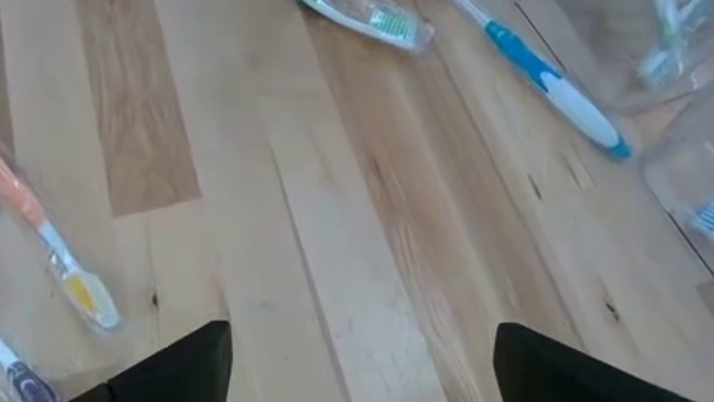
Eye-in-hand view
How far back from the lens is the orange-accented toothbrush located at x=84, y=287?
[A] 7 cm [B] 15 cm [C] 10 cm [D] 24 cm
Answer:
D
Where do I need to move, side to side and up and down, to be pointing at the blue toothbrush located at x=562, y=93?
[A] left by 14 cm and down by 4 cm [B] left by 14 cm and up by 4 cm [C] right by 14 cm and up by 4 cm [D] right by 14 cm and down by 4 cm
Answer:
C
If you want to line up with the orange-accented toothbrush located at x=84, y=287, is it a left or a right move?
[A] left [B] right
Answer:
A
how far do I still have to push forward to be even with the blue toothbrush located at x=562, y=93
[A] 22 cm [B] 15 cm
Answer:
A
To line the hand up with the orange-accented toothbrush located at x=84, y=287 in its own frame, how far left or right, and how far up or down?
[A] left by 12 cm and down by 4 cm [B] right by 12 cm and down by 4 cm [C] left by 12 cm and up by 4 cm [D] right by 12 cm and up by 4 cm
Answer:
A
